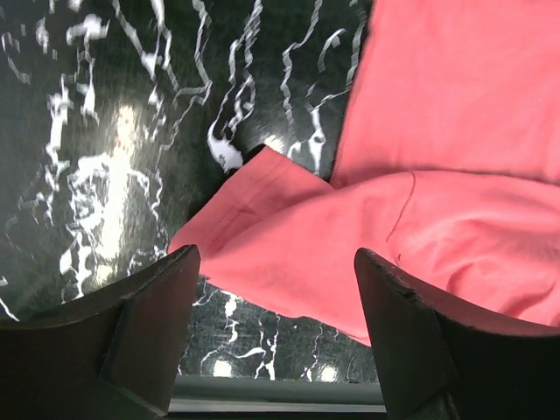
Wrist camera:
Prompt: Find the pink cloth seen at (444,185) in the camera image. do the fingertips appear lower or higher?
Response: Lower.

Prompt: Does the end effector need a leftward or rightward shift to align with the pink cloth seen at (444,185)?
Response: Right.

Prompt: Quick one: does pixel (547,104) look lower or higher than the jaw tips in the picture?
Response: Higher.

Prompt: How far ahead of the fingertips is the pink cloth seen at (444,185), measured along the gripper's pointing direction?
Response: Approx. 9.1 centimetres.

